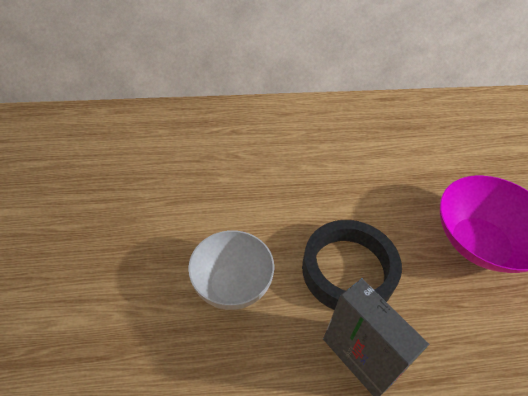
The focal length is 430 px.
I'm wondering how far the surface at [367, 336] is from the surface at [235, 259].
17.0 centimetres
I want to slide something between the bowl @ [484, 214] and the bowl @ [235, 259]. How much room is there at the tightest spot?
18.4 centimetres
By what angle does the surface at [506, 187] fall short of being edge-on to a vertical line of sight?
20°
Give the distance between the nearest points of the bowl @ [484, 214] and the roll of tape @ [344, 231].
5.4 centimetres
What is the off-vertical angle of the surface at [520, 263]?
40°
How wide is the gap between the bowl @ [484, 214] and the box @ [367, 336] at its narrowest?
13.5 centimetres
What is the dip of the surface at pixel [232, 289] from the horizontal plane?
0°
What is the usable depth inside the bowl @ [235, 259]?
3.5 centimetres
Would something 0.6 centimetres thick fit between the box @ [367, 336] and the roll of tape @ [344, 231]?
Yes
